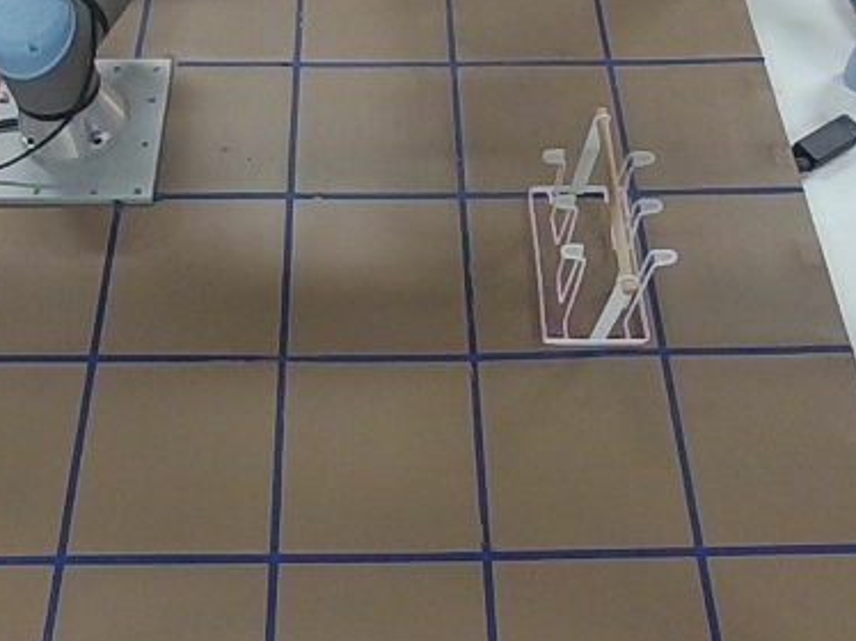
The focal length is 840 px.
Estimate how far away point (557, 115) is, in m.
1.252
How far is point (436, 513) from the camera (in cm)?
96.9
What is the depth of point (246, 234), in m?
1.150
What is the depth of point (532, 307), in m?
1.094
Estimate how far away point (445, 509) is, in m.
0.973
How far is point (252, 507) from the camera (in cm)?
97.3
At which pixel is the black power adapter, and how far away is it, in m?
(815, 147), 1.282 m
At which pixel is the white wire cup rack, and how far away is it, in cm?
(591, 273), 111.5 cm
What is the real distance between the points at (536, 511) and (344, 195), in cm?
48.7
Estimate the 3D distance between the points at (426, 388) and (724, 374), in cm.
36.9
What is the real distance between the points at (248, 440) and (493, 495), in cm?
29.6
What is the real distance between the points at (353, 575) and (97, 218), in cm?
58.5
